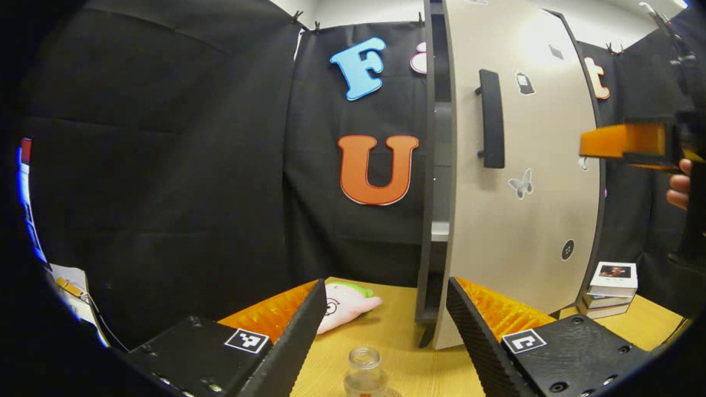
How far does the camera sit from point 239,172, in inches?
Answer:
32.5 in
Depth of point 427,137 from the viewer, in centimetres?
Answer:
40.0 cm
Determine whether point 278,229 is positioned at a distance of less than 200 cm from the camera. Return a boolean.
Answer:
true
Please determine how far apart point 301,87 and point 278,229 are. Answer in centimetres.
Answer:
69.5 cm
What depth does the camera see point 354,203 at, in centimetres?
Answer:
91.6 cm
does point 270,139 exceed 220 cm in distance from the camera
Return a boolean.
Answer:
false
